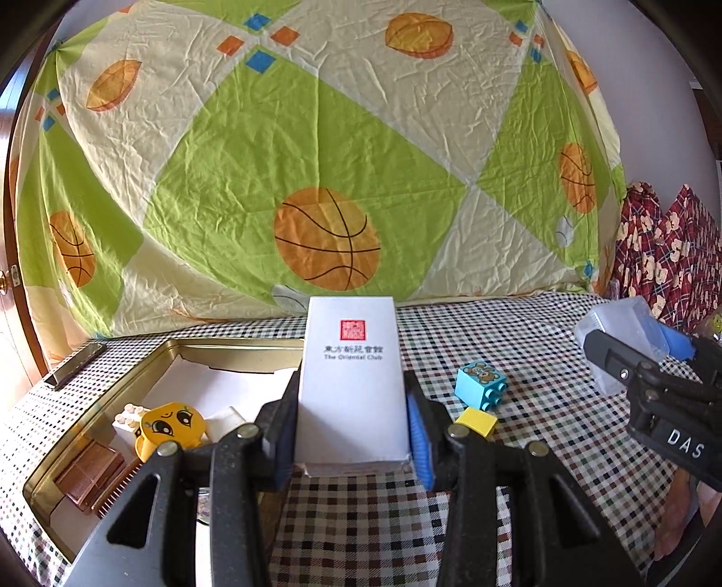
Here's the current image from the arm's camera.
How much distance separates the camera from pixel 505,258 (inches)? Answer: 17.4 inches
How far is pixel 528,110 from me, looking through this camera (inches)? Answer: 13.6 inches
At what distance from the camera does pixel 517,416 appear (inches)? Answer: 8.4 inches
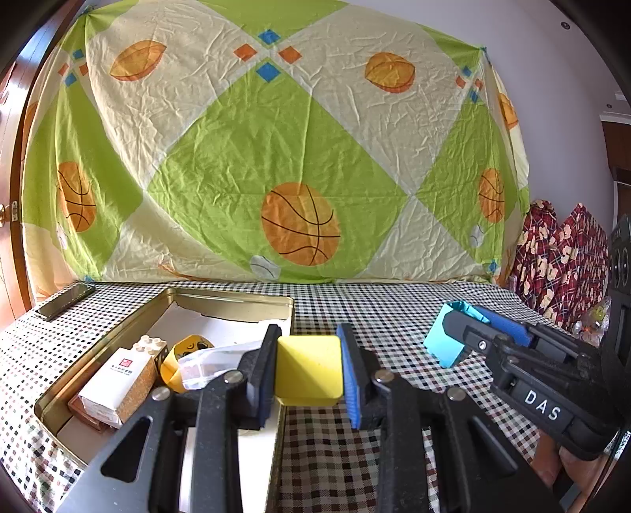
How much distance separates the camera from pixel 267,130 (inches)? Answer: 15.1 inches
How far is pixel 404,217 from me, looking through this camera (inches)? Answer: 19.2 inches
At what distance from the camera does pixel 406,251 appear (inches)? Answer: 20.3 inches
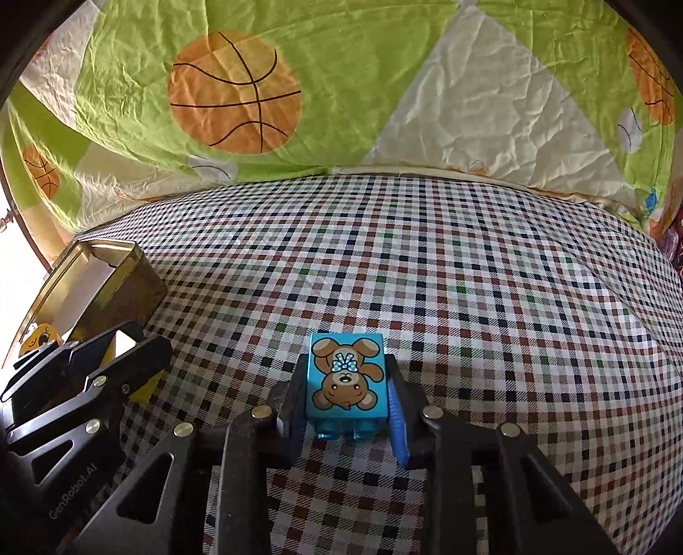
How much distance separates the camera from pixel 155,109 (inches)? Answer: 7.5 inches
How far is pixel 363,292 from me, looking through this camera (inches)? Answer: 6.7 inches
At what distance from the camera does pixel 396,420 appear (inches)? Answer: 3.2 inches
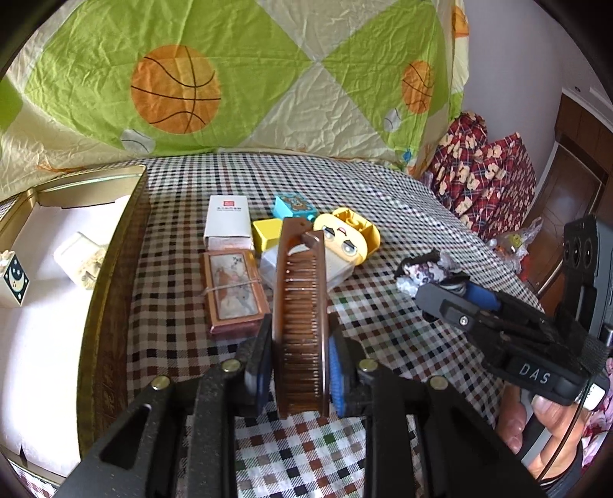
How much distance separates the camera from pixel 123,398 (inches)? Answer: 3.4 inches
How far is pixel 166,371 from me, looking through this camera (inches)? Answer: 4.5 inches
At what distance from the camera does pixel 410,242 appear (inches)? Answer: 11.9 inches
